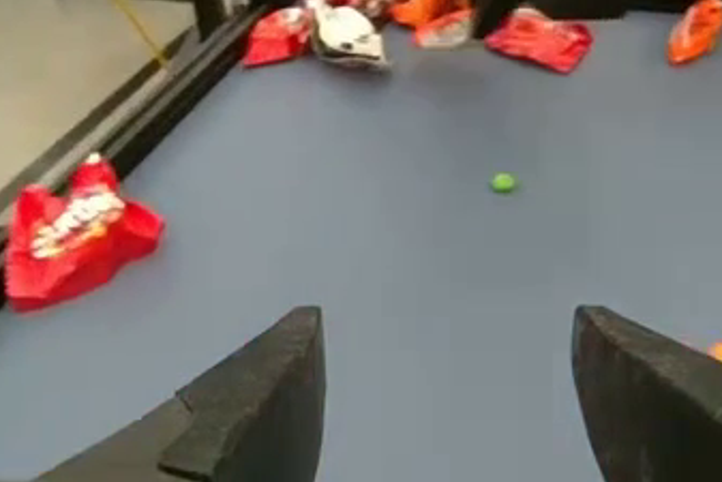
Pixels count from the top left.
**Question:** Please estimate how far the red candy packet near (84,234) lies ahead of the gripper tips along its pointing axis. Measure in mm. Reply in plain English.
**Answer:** It's 223 millimeters.

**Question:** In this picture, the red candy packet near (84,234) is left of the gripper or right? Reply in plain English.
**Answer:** Should be left.

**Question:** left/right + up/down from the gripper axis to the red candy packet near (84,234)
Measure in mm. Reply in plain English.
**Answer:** Move the gripper 160 millimeters left and 64 millimeters down.

